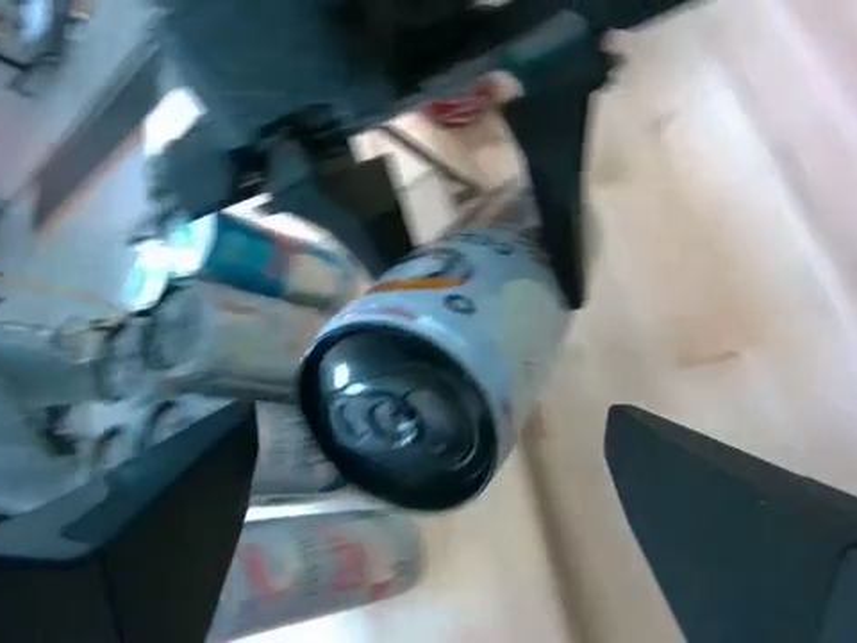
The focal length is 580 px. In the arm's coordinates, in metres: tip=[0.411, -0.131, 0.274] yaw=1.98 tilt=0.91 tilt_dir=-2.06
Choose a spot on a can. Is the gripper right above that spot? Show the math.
Can: pixel (429, 359)
Where the gripper would land: (504, 441)
Offset right in the image ≈ -0.011 m
Offset up in the image ≈ 0.018 m
Image right, in the arm's axes = (cos(yaw), sin(yaw)) = (cos(1.98), sin(1.98)) = (-0.398, 0.917)
Image up, in the arm's axes = (-sin(yaw), cos(yaw)) = (-0.917, -0.398)
Move = offset right × image right + offset up × image up = -0.011 × (-0.398, 0.917) + 0.018 × (-0.917, -0.398) = (-0.012, -0.017) m
Target = tip + move = (0.411, -0.131) + (-0.012, -0.017) = (0.399, -0.148) m
Length of the move = √((-0.012)² + (-0.017)²) = 0.021 m
Lined up (within 0.02 m)? 0.021 ≥ 0.02, so no
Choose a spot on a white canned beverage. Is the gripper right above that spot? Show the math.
White canned beverage: pixel (229, 336)
Where the gripper would land: (504, 441)
Offset right in the image ≈ -0.205 m
Offset up in the image ≈ 0.082 m
Image right, in the arm's axes = (cos(yaw), sin(yaw)) = (cos(1.98), sin(1.98)) = (-0.398, 0.917)
Image up, in the arm's axes = (-sin(yaw), cos(yaw)) = (-0.917, -0.398)
Move = offset right × image right + offset up × image up = -0.205 × (-0.398, 0.917) + 0.082 × (-0.917, -0.398) = (0.006, -0.221) m
Target = tip + move = (0.411, -0.131) + (0.006, -0.221) = (0.417, -0.352) m
Length of the move = √(0.006² + (-0.221)²) = 0.221 m
Lined up (within 0.02 m)? 0.221 ≥ 0.02, so no
